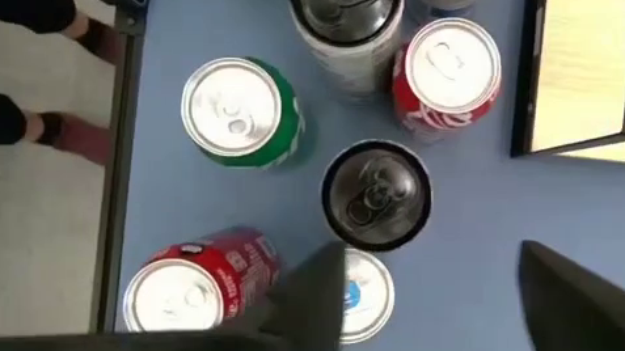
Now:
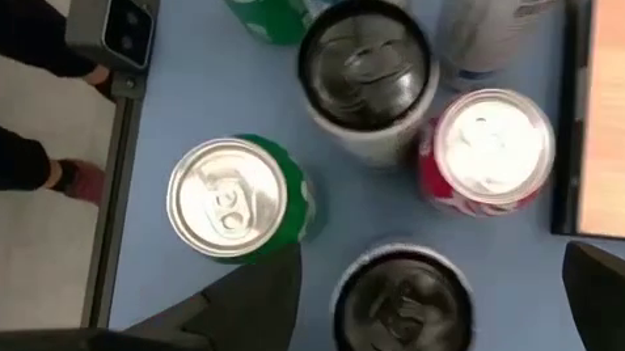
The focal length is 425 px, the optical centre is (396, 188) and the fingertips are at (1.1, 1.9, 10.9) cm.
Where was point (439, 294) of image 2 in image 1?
[406, 177]
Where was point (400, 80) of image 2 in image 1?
[374, 4]
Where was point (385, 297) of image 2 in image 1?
[363, 177]
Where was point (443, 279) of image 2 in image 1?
[409, 167]
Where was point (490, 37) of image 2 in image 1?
out of view
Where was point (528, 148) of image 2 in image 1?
[482, 68]
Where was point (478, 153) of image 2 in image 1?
[441, 73]
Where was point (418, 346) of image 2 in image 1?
[387, 219]
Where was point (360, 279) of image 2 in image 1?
[344, 163]
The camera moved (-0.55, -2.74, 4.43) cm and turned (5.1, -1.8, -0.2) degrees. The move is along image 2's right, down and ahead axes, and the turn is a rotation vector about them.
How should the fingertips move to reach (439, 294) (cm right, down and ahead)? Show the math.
In image 1: (406, 177)
Lens distortion: small
Without the rotation = (406, 177) rotated by (-5.1, 1.8, 0.2) degrees = (419, 215)
Disparity in y = 215 − 294 = -79 px
Pixels from centre = 215 − 188 = 27 px
Depth = (focal length × move down − pixels from centre × move ahead) / disparity = (425 × (-2.74) − 27 × 4.43) / (-79) = (-1164.5 − 119.61) / (-79) = -1284.11 / (-79) = 16.3 cm
Right of the camera = (x − centre x) × depth / focal length = (439 − 396) × 16.3 / 425 = 1.6 cm
Down from the camera = (y − centre y) × depth / focal length = (294 − 188) × 16.3 / 425 = 4.1 cm
Offset = (right, down, depth) − fingertips = (1.6, 4.1, 16.3) − (1.1, 1.9, 10.9) = (0.5, 2.2, 5.4) cm
Between the fingers? no
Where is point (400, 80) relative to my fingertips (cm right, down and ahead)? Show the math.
In image 1: (374, 4)
Lens distortion: small
Without the rotation = (374, 4) rotated by (-5.1, 1.8, 0.2) degrees = (388, 47)
Disparity in y = 47 − 80 = -33 px
Pixels from centre = 47 − 188 = -141 px
Depth = (focal length × move down − pixels from centre × move ahead) / disparity = (425 × (-2.74) − (-141) × 4.43) / (-33) = (-1164.5 − (-624.63)) / (-33) = -539.87 / (-33) = 16.4 cm
Right of the camera = (x − centre x) × depth / focal length = (400 − 396) × 16.4 / 425 = 0.2 cm
Down from the camera = (y − centre y) × depth / focal length = (80 − 188) × 16.4 / 425 = -4.2 cm
Offset = (right, down, depth) − fingertips = (0.2, -4.2, 16.4) − (1.1, 1.9, 10.9) = (-0.9, -6.1, 5.5) cm
Between the fingers? no
